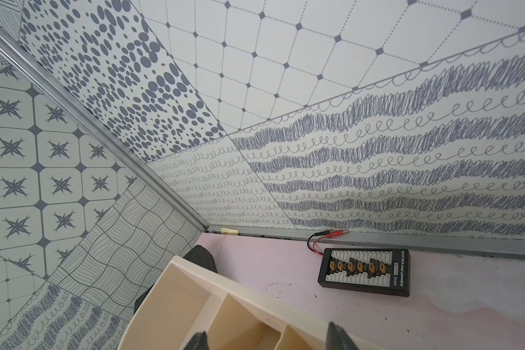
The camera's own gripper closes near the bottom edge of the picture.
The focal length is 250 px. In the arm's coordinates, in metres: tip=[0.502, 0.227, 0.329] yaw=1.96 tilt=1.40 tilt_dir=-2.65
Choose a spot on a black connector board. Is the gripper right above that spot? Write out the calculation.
Black connector board: at (365, 272)
Going straight down, the gripper lands: below the image
Gap right in the image ≈ 0.021 m
Gap up in the image ≈ 0.209 m
Image right, in the arm's axes = (cos(yaw), sin(yaw)) = (cos(1.96), sin(1.96)) = (-0.379, 0.925)
Image up, in the arm's axes = (-sin(yaw), cos(yaw)) = (-0.925, -0.379)
Move = gap right · image right + gap up · image up = 0.021 · (-0.379, 0.925) + 0.209 · (-0.925, -0.379) = (-0.201, -0.060) m
New position = tip + move = (0.502, 0.227) + (-0.201, -0.060) = (0.301, 0.167) m
Length of the move = √((-0.201)² + (-0.060)²) = 0.210 m
Lined up (within 0.02 m)? 0.210 ≥ 0.02, so no
